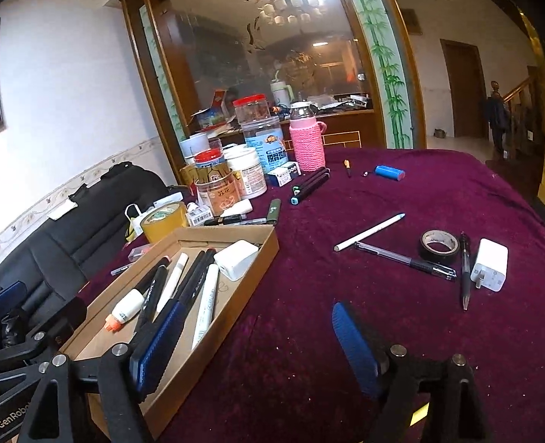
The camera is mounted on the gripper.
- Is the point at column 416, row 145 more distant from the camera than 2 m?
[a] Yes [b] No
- b
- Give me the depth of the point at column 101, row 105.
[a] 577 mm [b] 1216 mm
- b
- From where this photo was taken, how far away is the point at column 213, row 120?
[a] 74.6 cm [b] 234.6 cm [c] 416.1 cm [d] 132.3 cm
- d
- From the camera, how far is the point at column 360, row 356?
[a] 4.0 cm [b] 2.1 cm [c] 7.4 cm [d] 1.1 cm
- c
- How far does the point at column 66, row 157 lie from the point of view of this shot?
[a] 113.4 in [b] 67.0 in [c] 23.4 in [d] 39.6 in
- d
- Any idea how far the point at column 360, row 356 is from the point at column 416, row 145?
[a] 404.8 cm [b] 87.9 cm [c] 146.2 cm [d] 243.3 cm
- c
